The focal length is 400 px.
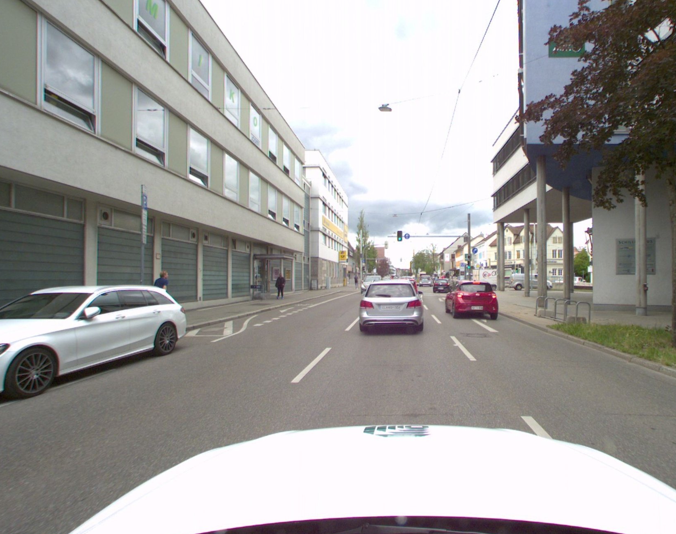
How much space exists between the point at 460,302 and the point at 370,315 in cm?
523

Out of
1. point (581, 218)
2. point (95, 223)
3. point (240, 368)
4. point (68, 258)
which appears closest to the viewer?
point (240, 368)

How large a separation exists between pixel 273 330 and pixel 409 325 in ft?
13.9

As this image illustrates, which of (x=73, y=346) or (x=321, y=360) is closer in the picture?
(x=73, y=346)

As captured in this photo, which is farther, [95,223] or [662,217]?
[662,217]

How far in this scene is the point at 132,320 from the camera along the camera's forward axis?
7.86 metres

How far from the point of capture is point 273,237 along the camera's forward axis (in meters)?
28.2

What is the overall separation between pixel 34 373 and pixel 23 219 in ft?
23.2

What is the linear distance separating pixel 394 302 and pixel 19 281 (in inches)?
373

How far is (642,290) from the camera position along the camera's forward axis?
49.0ft

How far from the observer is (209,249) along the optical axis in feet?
69.0

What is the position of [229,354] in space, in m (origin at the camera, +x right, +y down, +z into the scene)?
(-2.19, 1.80, 8.65)

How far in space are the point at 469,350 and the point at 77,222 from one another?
38.8 ft

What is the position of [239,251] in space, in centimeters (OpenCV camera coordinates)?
(-568, -89, 2486)

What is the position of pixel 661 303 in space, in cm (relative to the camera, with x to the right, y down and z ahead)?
(1499, 166, 1665)

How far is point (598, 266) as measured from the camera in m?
18.1

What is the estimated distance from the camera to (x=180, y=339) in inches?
368

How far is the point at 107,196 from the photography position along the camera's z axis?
12.8m

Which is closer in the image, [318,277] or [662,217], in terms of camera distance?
[662,217]

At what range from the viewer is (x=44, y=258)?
1188cm

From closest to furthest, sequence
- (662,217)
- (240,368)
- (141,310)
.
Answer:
(240,368)
(141,310)
(662,217)

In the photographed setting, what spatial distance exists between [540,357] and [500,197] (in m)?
31.6

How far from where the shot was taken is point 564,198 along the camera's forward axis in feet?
73.9
